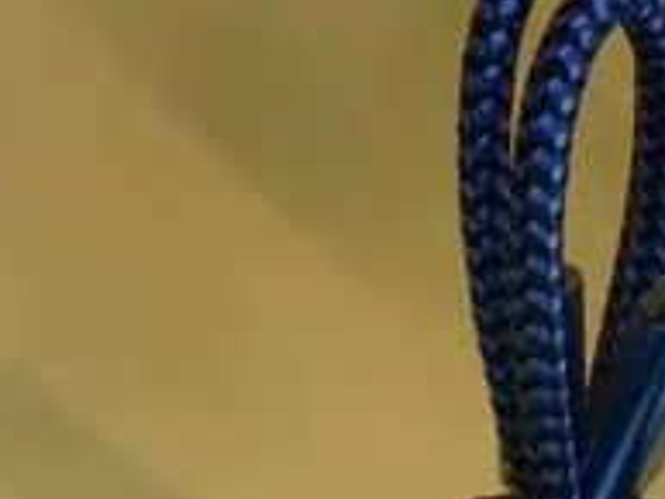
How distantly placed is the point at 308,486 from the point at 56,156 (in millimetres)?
64

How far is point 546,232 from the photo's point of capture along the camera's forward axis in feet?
0.291

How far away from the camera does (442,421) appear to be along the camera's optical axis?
0.594 feet

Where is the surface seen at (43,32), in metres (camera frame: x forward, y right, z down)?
(0.168, -0.040, -0.030)

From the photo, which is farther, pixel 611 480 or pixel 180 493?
pixel 180 493

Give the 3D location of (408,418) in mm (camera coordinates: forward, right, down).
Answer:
(181, 13, 28)

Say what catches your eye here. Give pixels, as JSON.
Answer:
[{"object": "folded blue braided cable", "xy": [580, 270]}]

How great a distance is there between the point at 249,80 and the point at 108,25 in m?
0.021

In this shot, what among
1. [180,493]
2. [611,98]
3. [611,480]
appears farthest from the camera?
[180,493]

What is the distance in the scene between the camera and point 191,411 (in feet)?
0.594

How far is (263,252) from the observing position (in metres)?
0.175

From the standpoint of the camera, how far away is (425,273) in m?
0.176

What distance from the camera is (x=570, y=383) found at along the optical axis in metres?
0.091

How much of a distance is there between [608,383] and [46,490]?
0.117 m

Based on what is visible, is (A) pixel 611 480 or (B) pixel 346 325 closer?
(A) pixel 611 480

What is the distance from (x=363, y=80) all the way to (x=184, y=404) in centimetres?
5.8

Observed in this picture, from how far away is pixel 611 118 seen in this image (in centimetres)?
16.4

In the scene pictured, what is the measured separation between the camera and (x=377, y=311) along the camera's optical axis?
0.177 m
